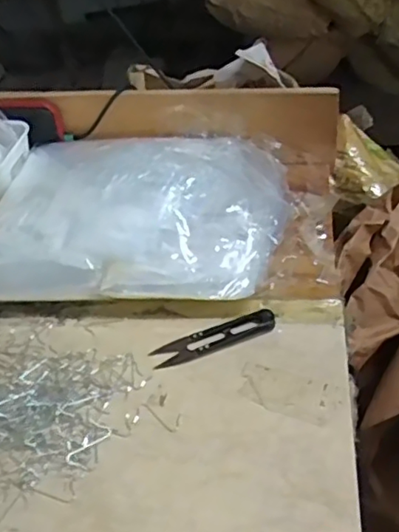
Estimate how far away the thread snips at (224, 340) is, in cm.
48.6
